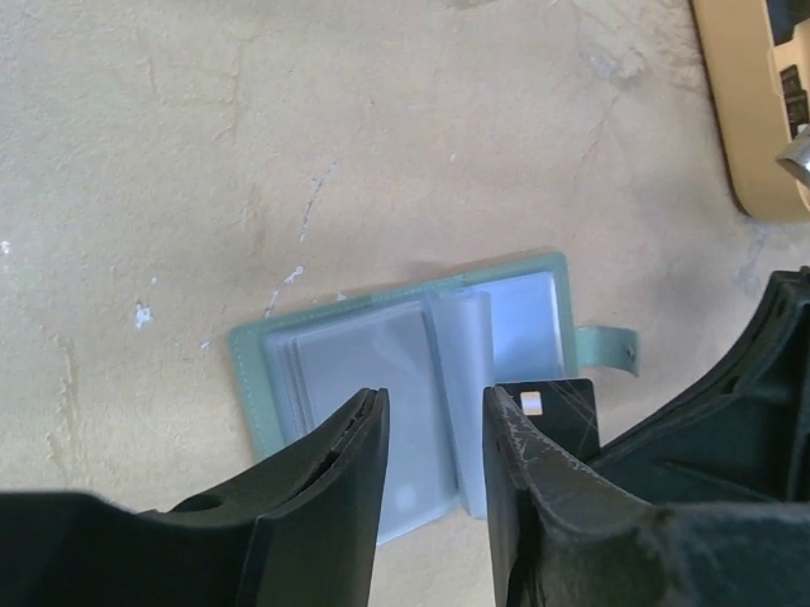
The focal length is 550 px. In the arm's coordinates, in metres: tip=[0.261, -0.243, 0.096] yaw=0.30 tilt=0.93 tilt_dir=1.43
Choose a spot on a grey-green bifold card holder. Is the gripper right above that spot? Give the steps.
Grey-green bifold card holder: at (433, 340)
Spot straight below the gripper: (352, 370)
Gap right in the picture ≈ 0.035 m
Gap up in the picture ≈ 0.010 m
Picture right, in the arm's axes = (cos(yaw), sin(yaw)) = (cos(0.30), sin(0.30)) = (0.955, 0.296)
Picture up, in the arm's axes = (-sin(yaw), cos(yaw)) = (-0.296, 0.955)
Move = gap right × picture right + gap up × picture up = 0.035 × (0.955, 0.296) + 0.010 × (-0.296, 0.955) = (0.030, 0.020) m
Goal = tip + move = (0.261, -0.243) + (0.030, 0.020) = (0.291, -0.223) m
Length of the move = √(0.030² + 0.020²) = 0.036 m
Lined up (within 0.02 m)? 0.036 ≥ 0.02, so no
